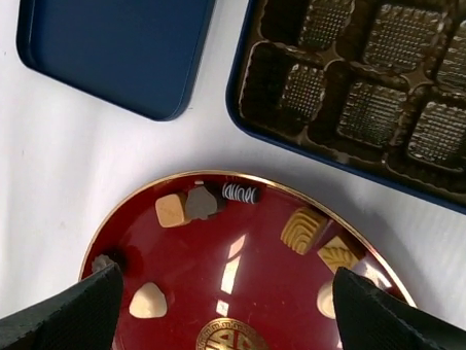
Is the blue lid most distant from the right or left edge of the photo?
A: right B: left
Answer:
A
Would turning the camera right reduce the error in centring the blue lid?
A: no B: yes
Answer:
A
